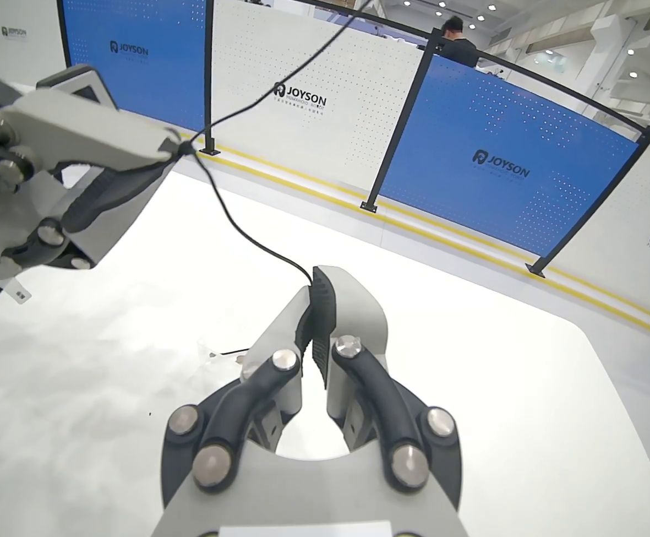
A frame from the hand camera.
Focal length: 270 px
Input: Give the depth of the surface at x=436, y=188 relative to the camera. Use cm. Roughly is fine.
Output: 201 cm
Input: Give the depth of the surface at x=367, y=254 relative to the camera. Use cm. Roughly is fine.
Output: 51 cm
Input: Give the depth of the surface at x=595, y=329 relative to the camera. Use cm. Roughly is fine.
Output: 175 cm
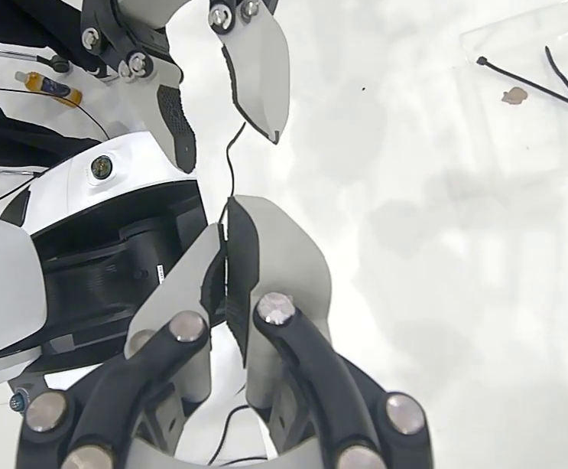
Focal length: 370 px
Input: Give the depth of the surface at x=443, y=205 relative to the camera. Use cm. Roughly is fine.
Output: 27 cm
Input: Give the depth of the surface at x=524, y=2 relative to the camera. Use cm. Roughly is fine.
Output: 25 cm
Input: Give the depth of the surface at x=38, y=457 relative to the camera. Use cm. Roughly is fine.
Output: 6 cm
